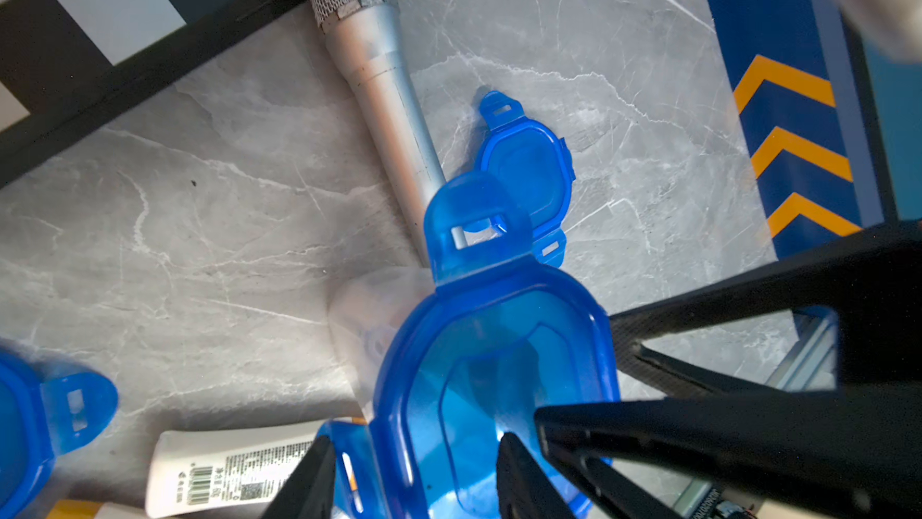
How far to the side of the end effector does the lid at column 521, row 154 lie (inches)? right 3.0 in
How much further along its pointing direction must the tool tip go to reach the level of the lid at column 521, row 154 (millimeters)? 203 mm
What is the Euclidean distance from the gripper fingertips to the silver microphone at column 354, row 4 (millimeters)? 194 mm
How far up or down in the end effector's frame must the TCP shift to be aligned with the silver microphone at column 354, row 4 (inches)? up 4.5 in
